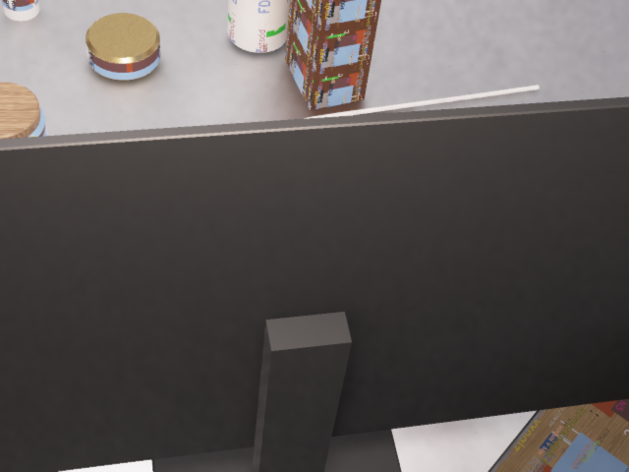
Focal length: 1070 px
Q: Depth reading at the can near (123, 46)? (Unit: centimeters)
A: It's 122.8 centimetres away.
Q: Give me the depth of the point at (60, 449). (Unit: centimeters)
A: It's 82.4 centimetres away.
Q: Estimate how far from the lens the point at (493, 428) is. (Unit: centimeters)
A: Estimated at 100.7 centimetres.
